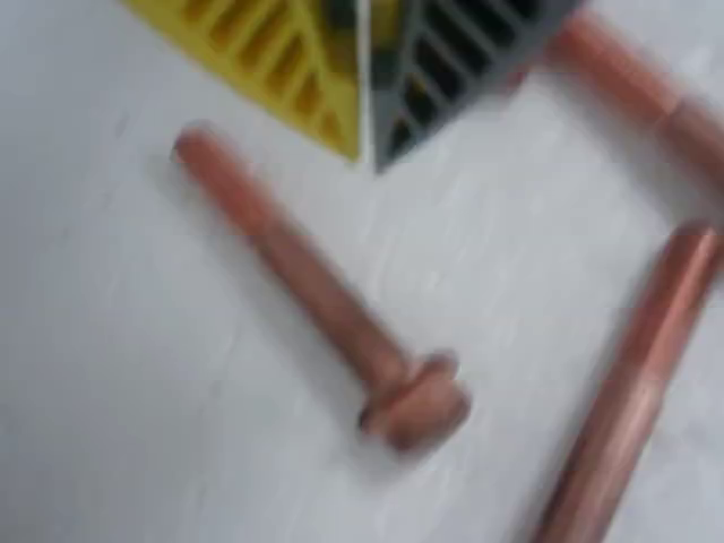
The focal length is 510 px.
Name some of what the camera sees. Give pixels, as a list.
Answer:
- bolt [329, 299]

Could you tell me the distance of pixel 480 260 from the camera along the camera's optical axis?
211 mm

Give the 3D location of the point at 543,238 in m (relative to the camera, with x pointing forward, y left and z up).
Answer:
(0.212, -0.075, 0.014)

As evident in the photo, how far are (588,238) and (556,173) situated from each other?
1.18 inches

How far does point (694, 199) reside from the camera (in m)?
0.21

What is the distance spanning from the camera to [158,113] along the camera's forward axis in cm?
21.4

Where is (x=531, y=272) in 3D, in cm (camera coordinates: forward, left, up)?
(21.1, -7.0, 0.0)

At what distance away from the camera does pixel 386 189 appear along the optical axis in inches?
8.39

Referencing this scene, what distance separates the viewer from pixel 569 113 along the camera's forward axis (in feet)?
0.71

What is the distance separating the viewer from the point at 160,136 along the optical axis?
213mm

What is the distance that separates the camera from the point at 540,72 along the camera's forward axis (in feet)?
0.71

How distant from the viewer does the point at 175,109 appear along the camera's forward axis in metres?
0.21
